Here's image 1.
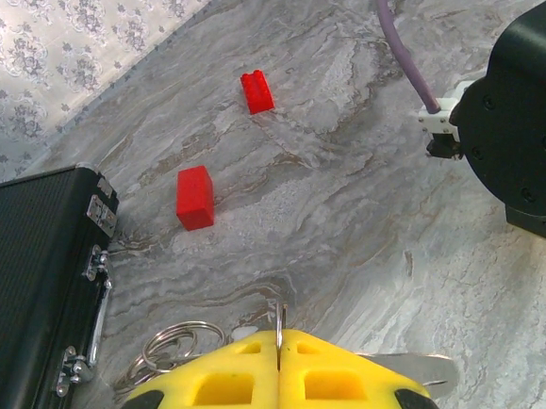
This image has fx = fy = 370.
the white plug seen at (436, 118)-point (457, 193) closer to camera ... white plug seen at (436, 118)
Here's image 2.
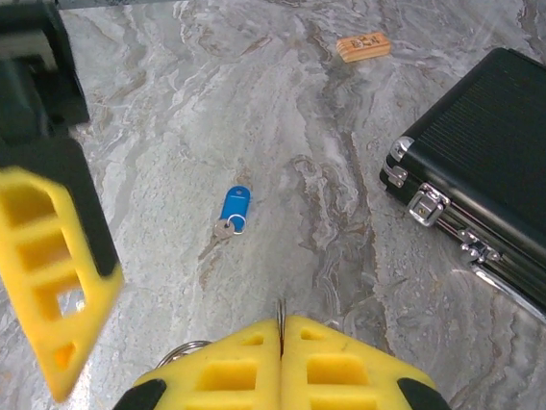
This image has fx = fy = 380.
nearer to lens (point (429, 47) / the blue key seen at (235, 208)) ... blue key seen at (235, 208)
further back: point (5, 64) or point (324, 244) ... point (324, 244)
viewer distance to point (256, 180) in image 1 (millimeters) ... 401
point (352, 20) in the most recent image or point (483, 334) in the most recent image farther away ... point (352, 20) in the most recent image
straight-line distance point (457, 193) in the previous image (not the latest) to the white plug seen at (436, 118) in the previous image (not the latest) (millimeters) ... 122
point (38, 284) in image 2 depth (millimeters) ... 94
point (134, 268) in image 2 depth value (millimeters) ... 313
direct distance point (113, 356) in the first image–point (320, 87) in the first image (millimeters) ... 386
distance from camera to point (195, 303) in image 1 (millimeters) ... 322
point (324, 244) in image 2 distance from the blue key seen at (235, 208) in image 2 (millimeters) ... 86
